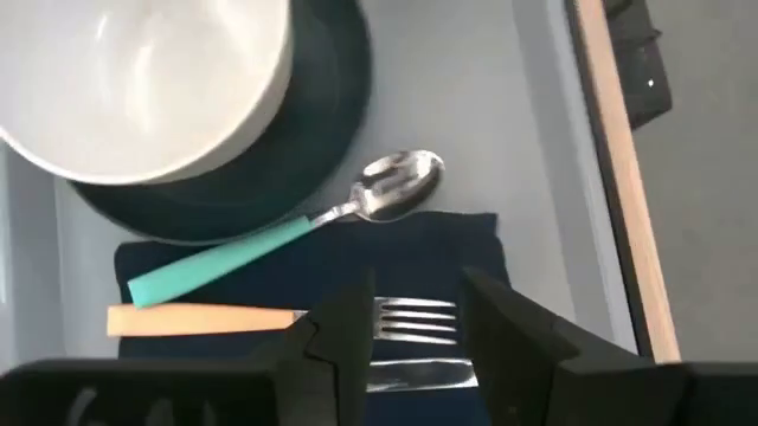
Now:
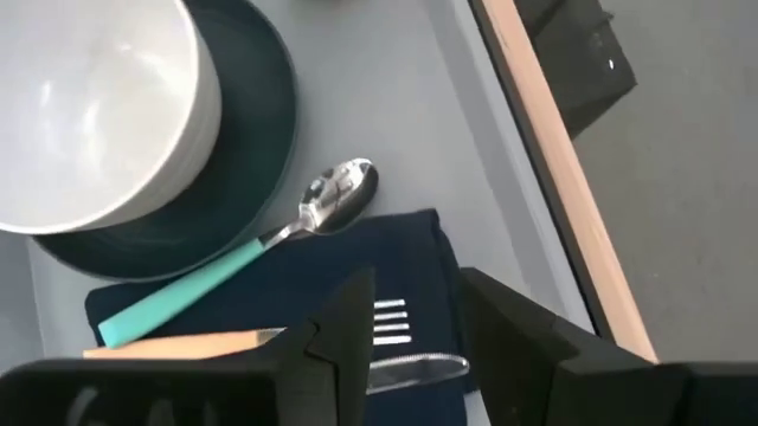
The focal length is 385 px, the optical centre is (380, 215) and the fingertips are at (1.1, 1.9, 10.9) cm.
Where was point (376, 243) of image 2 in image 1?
[431, 239]
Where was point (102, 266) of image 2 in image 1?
[137, 221]
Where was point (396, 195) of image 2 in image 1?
[456, 193]
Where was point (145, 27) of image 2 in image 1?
out of view
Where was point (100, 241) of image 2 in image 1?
[137, 194]
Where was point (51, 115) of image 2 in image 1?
[104, 52]
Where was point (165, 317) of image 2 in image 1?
[197, 284]
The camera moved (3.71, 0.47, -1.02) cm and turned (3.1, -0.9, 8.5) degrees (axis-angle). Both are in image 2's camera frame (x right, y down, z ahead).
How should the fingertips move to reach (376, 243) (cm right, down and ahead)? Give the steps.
Same point in image 1: (431, 239)
Lens distortion: small
With the camera's turn undone = (431, 239) rotated by (-3.1, 0.9, -8.5) degrees = (442, 252)
Shift in x = 442 - 376 = 66 px
Pixels from centre = 442 - 380 = 62 px
Depth = (focal length * move right - pixels from centre * move ahead) / shift = (385 * 3.71 - 62 * (-1.02)) / 66 = (1428.35 - (-63.24)) / 66 = 1491.59 / 66 = 22.6 cm
Right of the camera = (x - centre x) * depth / focal length = (376 - 380) * 22.6 / 385 = -0.2 cm
Down from the camera = (y - centre y) * depth / focal length = (243 - 215) * 22.6 / 385 = 1.6 cm
From the fingertips = (right, down, depth) - fingertips = (-0.2, 1.6, 22.6) - (1.1, 1.9, 10.9) = (-1.3, -0.3, 11.7) cm
Between the fingers? no
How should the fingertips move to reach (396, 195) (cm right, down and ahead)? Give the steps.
Same point in image 1: (456, 193)
Lens distortion: small
With the camera's turn undone = (456, 193) rotated by (-3.1, 0.9, -8.5) degrees = (460, 202)
Shift in x = 460 - 396 = 64 px
Pixels from centre = 460 - 380 = 80 px
Depth = (focal length * move right - pixels from centre * move ahead) / shift = (385 * 3.71 - 80 * (-1.02)) / 64 = (1428.35 - (-81.6)) / 64 = 1509.95 / 64 = 23.6 cm
Right of the camera = (x - centre x) * depth / focal length = (396 - 380) * 23.6 / 385 = 1.0 cm
Down from the camera = (y - centre y) * depth / focal length = (195 - 215) * 23.6 / 385 = -1.2 cm
From the fingertips = (right, down, depth) - fingertips = (1.0, -1.2, 23.6) - (1.1, 1.9, 10.9) = (-0.1, -3.1, 12.7) cm
Between the fingers? no
